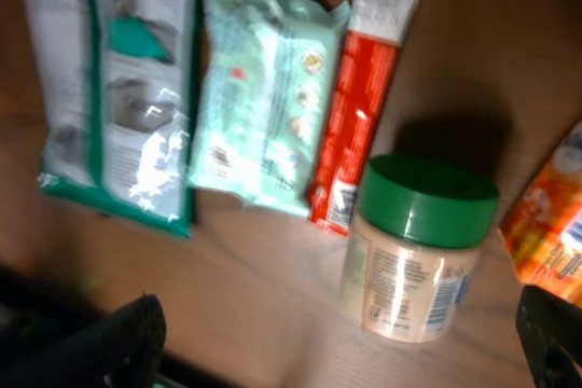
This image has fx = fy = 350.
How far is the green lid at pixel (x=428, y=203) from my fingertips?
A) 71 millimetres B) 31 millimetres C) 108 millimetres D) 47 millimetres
A
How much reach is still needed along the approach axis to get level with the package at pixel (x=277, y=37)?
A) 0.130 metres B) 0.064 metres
A
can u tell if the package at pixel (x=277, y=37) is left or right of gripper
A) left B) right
A
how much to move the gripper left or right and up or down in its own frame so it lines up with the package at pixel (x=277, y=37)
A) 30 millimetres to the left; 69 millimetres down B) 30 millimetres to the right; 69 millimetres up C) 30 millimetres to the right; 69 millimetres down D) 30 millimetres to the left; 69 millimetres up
D
